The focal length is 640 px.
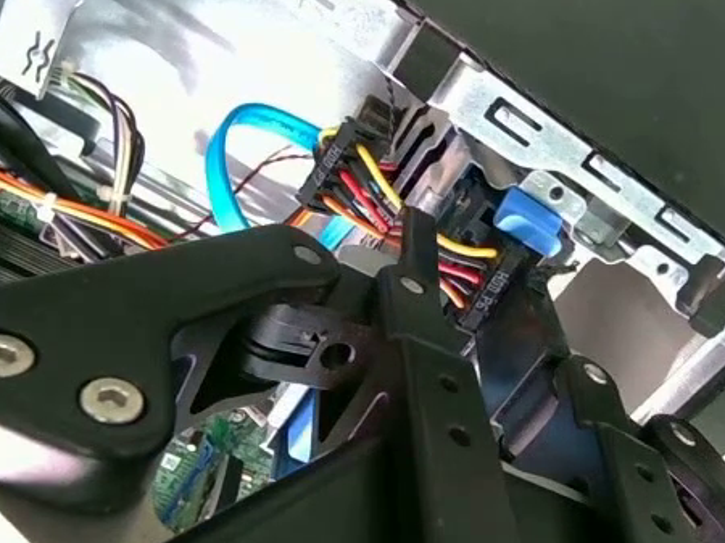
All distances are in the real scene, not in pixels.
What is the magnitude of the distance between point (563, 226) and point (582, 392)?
0.184 ft

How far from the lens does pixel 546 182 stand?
148mm

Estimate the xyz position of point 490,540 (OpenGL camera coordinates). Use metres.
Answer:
(0.014, -0.029, -0.066)

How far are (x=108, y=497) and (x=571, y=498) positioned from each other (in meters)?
0.061

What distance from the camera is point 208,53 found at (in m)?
0.293

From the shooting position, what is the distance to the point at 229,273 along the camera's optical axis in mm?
97

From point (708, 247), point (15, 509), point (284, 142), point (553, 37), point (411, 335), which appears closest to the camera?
point (15, 509)

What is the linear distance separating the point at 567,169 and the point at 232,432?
28.3cm

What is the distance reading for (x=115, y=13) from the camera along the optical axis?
0.942 ft

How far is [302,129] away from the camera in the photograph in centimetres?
18.9

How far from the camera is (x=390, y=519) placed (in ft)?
0.236

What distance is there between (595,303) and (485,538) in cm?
19.8

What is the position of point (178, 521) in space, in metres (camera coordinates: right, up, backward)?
(-0.101, -0.137, -0.349)

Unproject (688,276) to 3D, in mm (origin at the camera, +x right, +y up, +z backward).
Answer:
(83, -1, -156)

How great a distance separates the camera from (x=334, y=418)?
11.1 cm

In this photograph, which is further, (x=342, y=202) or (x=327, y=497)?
(x=342, y=202)

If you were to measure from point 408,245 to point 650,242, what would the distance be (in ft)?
0.217

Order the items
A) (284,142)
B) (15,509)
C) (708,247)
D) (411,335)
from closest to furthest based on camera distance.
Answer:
(15,509), (411,335), (708,247), (284,142)

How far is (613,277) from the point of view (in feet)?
0.793

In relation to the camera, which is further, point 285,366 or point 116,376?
point 285,366

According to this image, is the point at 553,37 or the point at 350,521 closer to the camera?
the point at 350,521

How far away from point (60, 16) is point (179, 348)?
7.52 inches

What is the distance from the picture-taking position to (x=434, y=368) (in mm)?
91
